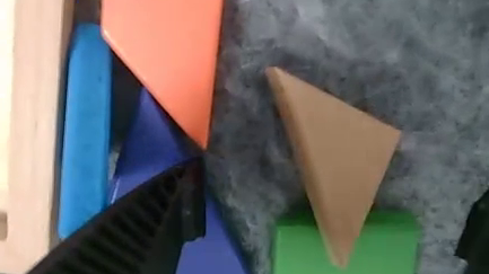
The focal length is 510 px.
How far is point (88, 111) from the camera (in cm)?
10.7
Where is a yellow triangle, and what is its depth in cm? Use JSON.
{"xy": [342, 147], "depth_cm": 11.7}
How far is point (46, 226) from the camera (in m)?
0.12
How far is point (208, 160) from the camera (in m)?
0.13
